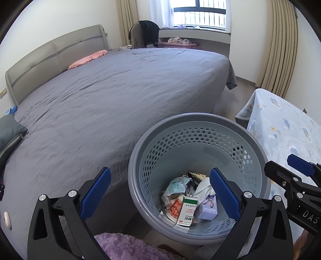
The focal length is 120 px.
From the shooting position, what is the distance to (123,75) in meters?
0.481

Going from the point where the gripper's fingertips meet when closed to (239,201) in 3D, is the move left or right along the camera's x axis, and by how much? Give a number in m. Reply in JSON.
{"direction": "right", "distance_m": 0.051}

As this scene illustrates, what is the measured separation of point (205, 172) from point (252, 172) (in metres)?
0.199

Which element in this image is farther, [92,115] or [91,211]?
[92,115]

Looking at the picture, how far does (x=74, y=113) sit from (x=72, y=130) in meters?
0.091

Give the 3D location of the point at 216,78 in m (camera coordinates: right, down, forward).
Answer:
(0.293, -0.294, 0.562)

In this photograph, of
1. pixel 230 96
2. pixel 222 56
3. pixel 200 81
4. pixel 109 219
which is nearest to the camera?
pixel 109 219

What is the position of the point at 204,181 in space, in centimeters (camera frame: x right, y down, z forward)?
(12.4, 13.4, 31.1)

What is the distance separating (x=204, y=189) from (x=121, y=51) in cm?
173.0

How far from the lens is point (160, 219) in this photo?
0.449ft

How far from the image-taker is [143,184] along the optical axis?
0.690ft

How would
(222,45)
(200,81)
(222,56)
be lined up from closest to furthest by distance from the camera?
(200,81)
(222,56)
(222,45)

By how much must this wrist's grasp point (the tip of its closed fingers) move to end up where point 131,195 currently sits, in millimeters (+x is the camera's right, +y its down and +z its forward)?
(-42, 54, 29)

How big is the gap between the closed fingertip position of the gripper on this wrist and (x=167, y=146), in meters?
0.173

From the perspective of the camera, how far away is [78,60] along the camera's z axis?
1340 mm

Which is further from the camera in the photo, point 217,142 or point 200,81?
point 200,81

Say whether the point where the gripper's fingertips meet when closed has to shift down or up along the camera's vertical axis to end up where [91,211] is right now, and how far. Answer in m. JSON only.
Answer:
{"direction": "down", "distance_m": 0.020}

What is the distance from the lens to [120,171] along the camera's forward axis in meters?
0.226

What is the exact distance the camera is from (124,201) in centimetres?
24.7

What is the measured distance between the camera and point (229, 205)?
0.218ft

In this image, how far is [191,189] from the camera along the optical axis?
34.3 centimetres

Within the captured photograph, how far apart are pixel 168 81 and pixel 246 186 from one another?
15.25 inches

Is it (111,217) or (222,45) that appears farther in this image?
(222,45)

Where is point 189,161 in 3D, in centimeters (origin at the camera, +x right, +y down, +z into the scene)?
(8.8, 8.8, 37.3)

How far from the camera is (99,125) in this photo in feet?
0.847

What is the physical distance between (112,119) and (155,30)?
6.334 feet

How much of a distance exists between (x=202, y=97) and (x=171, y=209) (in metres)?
0.423
